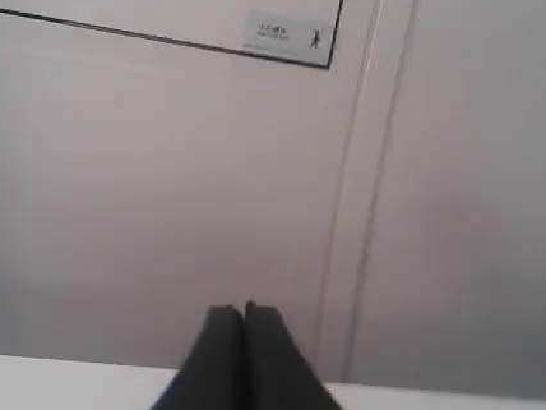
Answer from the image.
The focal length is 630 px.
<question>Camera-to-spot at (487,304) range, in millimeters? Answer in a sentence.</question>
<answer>Its depth is about 1040mm.</answer>
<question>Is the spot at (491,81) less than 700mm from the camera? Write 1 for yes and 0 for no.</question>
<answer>0</answer>
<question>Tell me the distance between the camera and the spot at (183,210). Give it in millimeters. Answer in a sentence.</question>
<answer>It's 931mm away.</answer>
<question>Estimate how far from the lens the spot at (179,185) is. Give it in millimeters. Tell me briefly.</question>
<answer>About 919mm from the camera.</answer>
